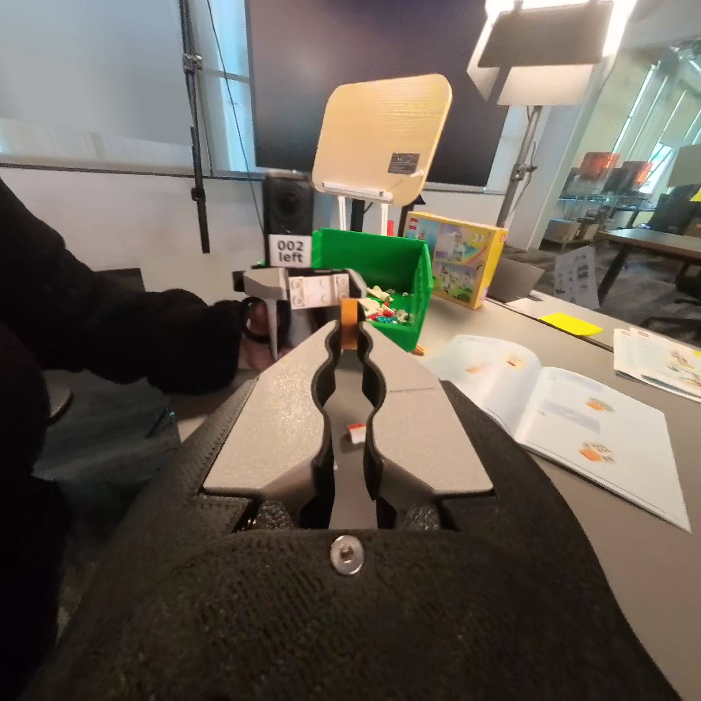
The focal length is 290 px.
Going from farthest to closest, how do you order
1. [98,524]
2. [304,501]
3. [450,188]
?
1. [450,188]
2. [98,524]
3. [304,501]

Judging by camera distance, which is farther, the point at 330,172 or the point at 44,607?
the point at 330,172

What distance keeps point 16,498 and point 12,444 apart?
52 mm

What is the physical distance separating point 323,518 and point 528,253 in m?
5.523

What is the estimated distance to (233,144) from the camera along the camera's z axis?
8.250ft

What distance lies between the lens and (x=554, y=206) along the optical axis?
15.096 feet

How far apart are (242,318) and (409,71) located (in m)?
1.960

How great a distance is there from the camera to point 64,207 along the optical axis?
2121 millimetres

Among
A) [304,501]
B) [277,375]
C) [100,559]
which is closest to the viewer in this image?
[304,501]

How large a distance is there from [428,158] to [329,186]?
250 mm

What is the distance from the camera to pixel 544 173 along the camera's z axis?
14.429 feet

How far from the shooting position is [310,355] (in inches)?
4.27

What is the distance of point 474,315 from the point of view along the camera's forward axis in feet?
1.749

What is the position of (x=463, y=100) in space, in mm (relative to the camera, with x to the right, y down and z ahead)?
(674, -1488, 1749)

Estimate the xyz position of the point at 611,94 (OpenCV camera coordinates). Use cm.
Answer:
(369.8, -363.6, 417.5)

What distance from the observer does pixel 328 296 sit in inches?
6.14

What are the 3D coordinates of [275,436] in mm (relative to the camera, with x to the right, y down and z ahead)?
(-20, 22, 77)

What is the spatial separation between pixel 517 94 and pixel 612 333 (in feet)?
1.955

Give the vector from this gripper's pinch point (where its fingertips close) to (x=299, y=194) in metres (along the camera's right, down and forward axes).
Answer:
(-0.044, -0.123, 0.104)

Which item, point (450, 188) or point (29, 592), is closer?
point (29, 592)

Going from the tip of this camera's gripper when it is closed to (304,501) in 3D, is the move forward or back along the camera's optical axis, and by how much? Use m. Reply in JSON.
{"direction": "back", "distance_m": 0.080}

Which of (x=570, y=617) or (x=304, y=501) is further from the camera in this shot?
(x=304, y=501)

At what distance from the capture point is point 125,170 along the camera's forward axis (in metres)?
2.202

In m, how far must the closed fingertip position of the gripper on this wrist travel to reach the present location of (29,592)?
0.314

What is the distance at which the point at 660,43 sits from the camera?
331.8 cm

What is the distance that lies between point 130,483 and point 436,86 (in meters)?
0.820

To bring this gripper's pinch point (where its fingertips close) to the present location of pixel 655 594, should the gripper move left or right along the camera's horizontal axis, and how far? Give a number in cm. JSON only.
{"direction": "right", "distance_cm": 19.1}
